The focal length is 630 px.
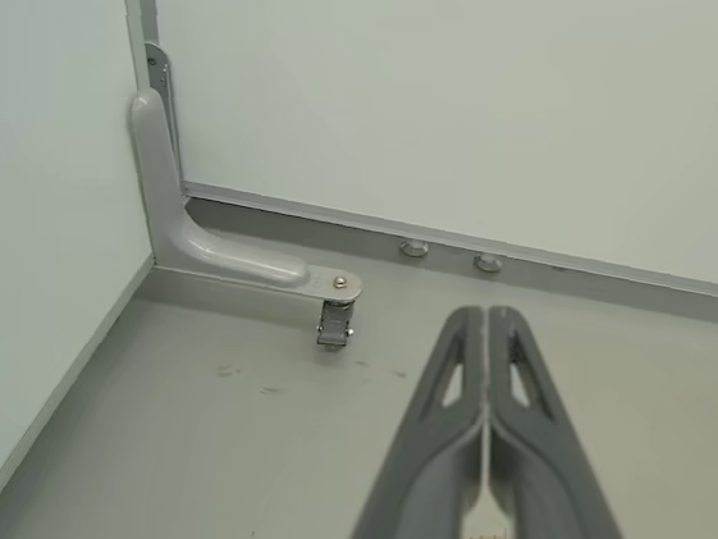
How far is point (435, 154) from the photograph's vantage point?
2.269 ft

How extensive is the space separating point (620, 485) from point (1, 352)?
53.9 centimetres

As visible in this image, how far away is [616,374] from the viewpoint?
706 millimetres

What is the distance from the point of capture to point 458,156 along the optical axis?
688 millimetres

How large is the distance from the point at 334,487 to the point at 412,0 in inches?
18.04

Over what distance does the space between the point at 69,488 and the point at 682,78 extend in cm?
68.0

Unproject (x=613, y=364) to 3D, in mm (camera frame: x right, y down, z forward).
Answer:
(309, 114, 719)

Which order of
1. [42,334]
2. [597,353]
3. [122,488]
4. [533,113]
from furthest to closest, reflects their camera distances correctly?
[597,353]
[533,113]
[122,488]
[42,334]

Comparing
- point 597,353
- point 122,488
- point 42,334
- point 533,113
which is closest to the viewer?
point 42,334

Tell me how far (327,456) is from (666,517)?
1.109ft

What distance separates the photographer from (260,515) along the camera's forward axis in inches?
21.80

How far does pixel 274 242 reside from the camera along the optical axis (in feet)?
2.73

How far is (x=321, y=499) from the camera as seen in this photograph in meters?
0.57

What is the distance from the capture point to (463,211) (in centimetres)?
73.3

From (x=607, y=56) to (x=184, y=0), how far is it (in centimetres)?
41.1

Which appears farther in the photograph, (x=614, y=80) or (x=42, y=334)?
(x=614, y=80)

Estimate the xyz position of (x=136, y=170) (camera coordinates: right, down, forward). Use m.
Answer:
(-0.194, -0.088, 0.600)

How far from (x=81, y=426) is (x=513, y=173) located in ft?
1.64

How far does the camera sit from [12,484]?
0.56m

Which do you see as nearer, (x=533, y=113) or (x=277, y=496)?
(x=277, y=496)

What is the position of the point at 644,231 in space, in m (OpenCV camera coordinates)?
(0.340, -0.047, 0.705)

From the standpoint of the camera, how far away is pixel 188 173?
2.508 feet

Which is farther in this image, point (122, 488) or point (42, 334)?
point (122, 488)
